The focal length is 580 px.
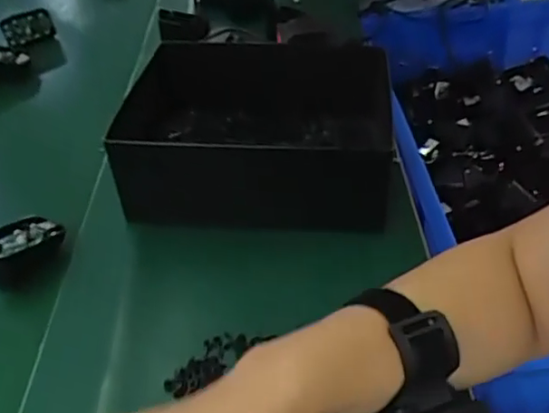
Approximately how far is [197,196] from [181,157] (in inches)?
1.72

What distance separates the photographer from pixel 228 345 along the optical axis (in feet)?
1.359

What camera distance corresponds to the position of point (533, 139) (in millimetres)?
752

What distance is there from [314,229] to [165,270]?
0.514 feet

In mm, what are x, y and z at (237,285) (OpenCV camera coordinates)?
(-36, 78, 571)

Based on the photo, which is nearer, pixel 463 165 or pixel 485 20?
pixel 463 165

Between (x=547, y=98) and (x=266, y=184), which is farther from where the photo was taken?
(x=547, y=98)

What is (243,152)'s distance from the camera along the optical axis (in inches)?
17.79

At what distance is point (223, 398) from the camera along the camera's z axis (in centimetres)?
25.0

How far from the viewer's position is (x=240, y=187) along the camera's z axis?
1.577ft

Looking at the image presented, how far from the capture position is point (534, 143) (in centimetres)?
74.7

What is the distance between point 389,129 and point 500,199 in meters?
0.164

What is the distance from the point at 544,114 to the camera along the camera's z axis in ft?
2.623

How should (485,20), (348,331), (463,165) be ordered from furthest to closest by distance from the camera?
(485,20), (463,165), (348,331)

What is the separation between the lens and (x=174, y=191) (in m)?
0.486

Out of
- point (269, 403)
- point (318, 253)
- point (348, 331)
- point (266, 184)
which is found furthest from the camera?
point (318, 253)

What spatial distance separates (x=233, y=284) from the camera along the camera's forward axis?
1.875 feet

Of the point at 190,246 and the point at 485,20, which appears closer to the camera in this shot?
the point at 190,246

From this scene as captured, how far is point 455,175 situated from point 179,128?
1.268 feet

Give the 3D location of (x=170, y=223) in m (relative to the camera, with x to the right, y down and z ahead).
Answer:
(-0.090, 0.015, 0.508)

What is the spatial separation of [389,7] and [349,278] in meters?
0.544

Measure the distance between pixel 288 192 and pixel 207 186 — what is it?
6.7cm

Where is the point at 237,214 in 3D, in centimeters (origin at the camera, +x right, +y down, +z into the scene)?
(-3.2, 0.7, 49.9)
